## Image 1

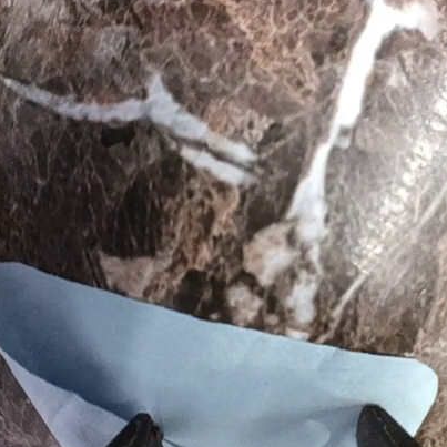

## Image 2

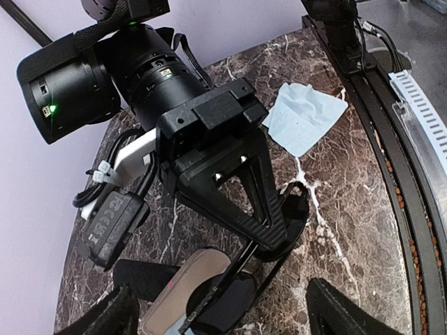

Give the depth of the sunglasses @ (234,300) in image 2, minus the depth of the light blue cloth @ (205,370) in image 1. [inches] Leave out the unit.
2.3
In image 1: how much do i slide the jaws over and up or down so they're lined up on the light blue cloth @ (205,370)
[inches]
0.6 left and 0.7 up
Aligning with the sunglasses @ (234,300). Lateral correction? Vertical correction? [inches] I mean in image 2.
0.4 right and 2.3 down
